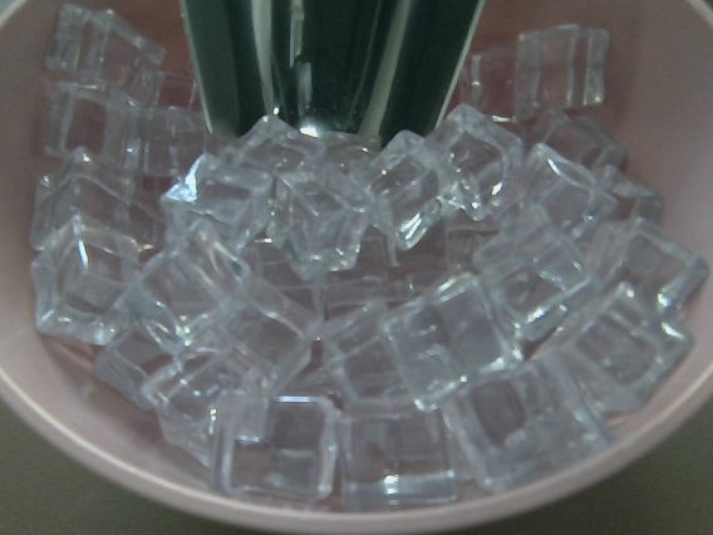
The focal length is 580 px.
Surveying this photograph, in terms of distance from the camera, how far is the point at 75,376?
0.545 feet

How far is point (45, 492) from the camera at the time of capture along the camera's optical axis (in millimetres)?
225

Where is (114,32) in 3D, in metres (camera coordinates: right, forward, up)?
(-0.086, 0.207, 0.084)

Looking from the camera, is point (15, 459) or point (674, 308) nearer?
point (674, 308)

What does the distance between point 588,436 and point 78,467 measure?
0.19 metres

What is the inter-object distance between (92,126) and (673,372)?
200 millimetres

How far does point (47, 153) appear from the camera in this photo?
0.663 feet

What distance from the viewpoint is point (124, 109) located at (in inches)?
8.50

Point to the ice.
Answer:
(354, 298)

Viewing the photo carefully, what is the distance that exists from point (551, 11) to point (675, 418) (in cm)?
14.6

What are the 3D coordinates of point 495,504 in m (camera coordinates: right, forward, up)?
(0.028, 0.118, -0.048)

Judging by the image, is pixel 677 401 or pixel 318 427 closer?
pixel 677 401

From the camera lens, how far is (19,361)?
0.464 ft

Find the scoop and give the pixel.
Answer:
[335,54]

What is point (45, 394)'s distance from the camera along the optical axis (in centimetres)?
13.5

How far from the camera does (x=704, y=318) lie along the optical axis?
15.1 centimetres

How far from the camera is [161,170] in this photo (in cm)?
21.7

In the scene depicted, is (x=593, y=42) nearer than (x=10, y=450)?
Yes

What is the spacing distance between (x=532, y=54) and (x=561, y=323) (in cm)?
10.0
